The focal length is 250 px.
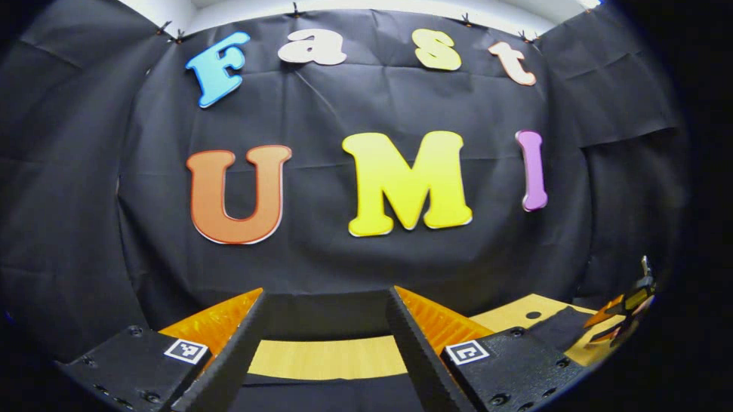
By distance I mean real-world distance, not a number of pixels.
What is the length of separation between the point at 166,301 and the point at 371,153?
0.818m

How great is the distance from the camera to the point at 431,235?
61.4 cm

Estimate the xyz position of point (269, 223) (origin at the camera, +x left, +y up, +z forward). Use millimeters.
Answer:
(238, -52, 563)

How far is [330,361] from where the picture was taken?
0.459 metres

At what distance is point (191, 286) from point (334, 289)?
409 millimetres

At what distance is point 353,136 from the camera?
0.610 m

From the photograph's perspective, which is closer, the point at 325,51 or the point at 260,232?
the point at 260,232

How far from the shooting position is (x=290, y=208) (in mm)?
577

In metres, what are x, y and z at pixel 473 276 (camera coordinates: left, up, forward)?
(-0.319, -0.235, 0.634)

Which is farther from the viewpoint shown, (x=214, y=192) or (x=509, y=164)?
(x=509, y=164)

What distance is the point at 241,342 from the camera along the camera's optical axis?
0.264ft

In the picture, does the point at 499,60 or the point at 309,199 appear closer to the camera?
the point at 309,199

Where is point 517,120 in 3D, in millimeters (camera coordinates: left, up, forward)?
(-539, 322, 672)

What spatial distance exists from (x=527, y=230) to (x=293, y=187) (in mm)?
744

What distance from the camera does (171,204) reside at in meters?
0.531

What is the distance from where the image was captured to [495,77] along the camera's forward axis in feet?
2.252

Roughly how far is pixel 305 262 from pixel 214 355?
51.8cm

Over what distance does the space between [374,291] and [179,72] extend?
3.680 feet

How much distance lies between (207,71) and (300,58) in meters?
0.359

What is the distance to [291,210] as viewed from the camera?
0.576 m

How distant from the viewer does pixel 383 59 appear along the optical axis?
667 millimetres
